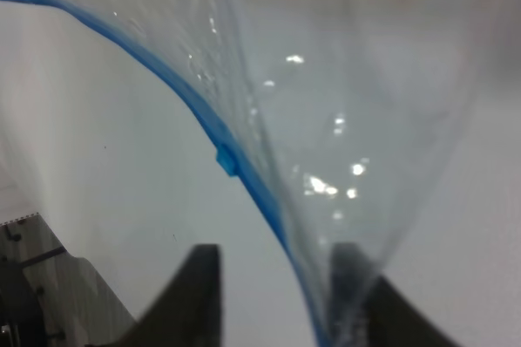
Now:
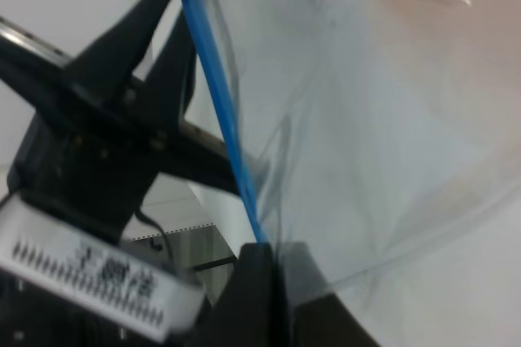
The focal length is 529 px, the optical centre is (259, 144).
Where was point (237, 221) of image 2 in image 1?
[52, 202]
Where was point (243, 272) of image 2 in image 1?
on the gripper
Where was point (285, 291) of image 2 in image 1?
on the gripper
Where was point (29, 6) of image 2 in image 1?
out of view
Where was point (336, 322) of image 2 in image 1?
on the gripper
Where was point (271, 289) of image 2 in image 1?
on the gripper
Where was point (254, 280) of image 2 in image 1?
on the gripper
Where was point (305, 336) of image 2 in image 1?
on the gripper
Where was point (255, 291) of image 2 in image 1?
on the gripper
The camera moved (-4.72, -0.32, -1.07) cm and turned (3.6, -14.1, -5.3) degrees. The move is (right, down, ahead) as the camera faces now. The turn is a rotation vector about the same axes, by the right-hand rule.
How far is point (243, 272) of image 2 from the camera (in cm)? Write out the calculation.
Same point in image 1: it moves with the camera, so can't triangulate
Depth: about 10.1 cm
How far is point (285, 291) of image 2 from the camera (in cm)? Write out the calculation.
Same point in image 1: it moves with the camera, so can't triangulate
Depth: about 9.7 cm
